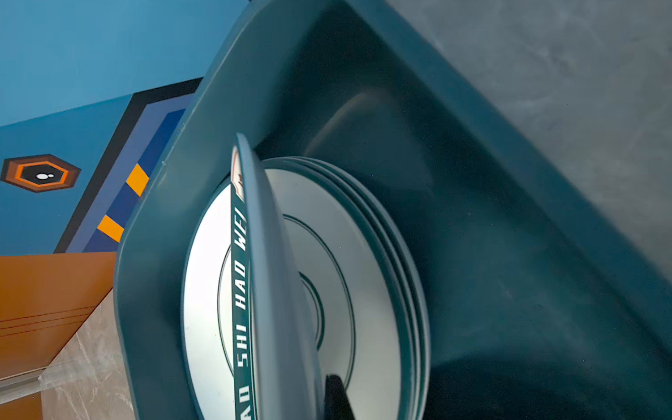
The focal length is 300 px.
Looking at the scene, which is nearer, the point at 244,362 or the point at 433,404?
the point at 433,404

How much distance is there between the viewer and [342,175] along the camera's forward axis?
15.3 centimetres

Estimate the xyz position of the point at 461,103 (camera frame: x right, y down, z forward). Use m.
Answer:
(0.032, -0.026, 0.083)

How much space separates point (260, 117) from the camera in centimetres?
17.6

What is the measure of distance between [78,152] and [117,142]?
2.8 centimetres

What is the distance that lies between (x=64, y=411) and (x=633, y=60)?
31.96 inches

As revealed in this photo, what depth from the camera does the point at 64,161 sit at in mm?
212

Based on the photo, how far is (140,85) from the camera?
0.191m

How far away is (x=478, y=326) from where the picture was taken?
0.140m

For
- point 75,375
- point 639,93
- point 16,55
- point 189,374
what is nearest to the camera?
point 639,93

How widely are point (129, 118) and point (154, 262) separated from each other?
0.101m

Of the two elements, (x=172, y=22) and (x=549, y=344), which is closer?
(x=549, y=344)

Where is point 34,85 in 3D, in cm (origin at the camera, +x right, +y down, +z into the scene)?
(-17.6, -6.7, 16.2)

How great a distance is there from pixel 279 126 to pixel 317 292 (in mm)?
97

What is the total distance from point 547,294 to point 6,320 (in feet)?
2.009

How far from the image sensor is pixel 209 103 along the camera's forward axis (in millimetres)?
157

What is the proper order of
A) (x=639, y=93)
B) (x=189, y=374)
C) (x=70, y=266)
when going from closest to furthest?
(x=639, y=93) → (x=189, y=374) → (x=70, y=266)

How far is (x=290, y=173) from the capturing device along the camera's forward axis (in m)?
0.159

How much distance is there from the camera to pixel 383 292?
129 mm

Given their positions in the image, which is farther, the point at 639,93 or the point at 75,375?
the point at 75,375

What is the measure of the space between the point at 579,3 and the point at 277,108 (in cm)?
13.9

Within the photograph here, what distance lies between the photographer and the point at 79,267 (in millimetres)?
345

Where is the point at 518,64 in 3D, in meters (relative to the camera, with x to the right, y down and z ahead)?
(0.078, -0.059, 0.141)
